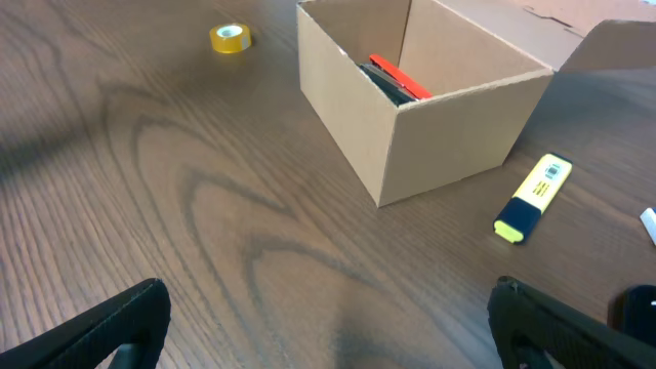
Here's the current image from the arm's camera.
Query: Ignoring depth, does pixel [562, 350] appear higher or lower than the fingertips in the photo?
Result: lower
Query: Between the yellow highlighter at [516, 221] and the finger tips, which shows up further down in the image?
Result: the finger tips
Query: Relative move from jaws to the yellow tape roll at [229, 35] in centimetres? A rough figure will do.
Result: left by 13, up by 7 and forward by 42
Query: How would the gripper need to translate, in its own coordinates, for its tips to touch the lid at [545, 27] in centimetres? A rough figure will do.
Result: right by 23, up by 8 and forward by 31
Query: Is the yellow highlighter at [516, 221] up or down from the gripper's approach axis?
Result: down
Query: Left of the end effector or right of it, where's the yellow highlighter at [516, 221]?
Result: right
